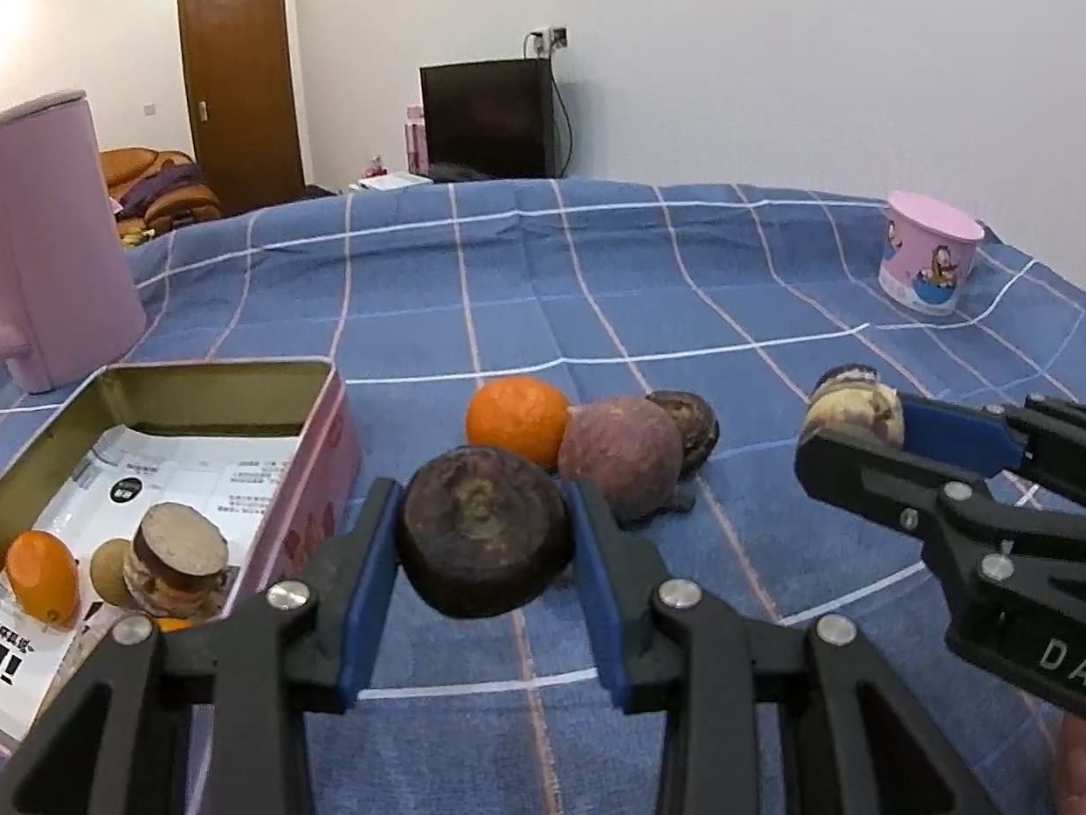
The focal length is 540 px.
Q1. Give me the range from the camera to the small dark fruit @ (487, 527).
A1. Around 105 mm.

Q2. Give me the range from the camera to the pink cartoon cup.
A2. Around 326 mm.

Q3. Tell me the width of the small dark fruit @ (487, 527) in the real world.
A3. Around 36 mm.

